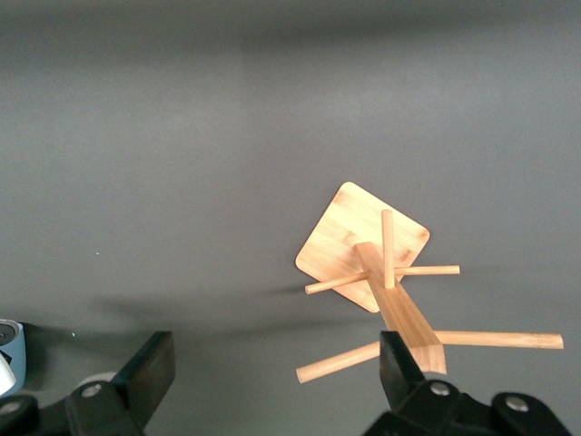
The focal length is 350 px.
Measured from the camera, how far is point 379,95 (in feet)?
1.755

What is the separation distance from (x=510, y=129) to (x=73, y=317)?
2.561ft

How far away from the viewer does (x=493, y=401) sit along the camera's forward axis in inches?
4.00

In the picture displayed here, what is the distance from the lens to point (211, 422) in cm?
61.6

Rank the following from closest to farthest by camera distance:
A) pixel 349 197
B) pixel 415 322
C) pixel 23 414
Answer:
pixel 23 414, pixel 415 322, pixel 349 197

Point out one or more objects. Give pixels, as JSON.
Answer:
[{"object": "wooden rack", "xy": [377, 263]}]

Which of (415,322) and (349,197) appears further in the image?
(349,197)

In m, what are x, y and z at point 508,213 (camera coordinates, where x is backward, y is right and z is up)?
(-0.544, 0.337, 0.009)

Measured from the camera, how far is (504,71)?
20.47 inches

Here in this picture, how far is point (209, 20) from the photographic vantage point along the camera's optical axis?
53.7 cm

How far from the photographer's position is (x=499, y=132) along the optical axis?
1.741ft

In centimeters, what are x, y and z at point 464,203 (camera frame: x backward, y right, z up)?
(-54.6, 26.7, 2.6)

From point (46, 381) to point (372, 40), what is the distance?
0.799 m

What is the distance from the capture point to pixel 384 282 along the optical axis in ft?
1.186

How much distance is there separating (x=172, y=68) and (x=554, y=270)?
68.1 cm

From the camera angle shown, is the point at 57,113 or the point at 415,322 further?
the point at 57,113

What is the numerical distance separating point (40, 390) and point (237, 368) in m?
0.364

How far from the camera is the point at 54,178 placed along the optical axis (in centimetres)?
58.1
